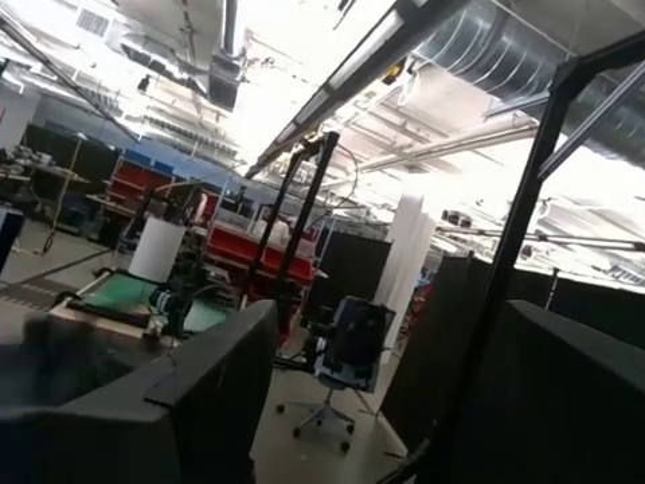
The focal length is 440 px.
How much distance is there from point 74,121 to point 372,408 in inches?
190.50

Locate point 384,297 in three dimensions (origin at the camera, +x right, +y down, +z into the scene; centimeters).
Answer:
(74.8, 66.1, 512.2)

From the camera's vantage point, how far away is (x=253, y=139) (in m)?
5.66

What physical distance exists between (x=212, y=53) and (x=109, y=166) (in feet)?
6.72

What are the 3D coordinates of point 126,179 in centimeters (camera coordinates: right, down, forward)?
(-240.0, -77.1, 556.9)

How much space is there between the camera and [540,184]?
0.82 m

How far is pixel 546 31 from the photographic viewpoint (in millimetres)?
2490

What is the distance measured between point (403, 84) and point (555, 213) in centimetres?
208.7

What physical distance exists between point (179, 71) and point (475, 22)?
3.76 metres

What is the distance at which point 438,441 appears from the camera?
0.81 m

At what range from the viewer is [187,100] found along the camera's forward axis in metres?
5.59

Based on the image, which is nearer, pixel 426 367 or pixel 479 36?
pixel 479 36

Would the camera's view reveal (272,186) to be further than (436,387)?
Yes

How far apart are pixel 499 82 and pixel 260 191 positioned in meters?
3.46

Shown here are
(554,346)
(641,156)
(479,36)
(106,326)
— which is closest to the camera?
(554,346)

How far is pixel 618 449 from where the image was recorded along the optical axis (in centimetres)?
6.4

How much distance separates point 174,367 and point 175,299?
171.6 centimetres

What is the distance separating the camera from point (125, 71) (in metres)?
5.49

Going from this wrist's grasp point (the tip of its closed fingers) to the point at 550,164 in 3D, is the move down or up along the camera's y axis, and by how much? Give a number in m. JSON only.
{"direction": "up", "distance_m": 0.170}

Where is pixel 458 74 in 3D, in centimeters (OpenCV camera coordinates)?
(86.4, -105.8, 269.0)

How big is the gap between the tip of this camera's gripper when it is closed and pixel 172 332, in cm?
186.2

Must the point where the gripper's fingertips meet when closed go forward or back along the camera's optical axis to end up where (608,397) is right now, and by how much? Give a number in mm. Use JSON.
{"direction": "back", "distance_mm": 42}

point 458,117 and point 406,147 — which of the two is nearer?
point 458,117

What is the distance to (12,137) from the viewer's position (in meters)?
5.37

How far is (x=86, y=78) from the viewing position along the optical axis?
5479 mm

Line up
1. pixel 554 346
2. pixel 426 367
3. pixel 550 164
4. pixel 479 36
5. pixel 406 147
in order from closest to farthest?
pixel 554 346, pixel 550 164, pixel 479 36, pixel 426 367, pixel 406 147

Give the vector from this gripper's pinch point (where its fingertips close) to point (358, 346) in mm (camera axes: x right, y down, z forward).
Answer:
(263, 790, 3261)
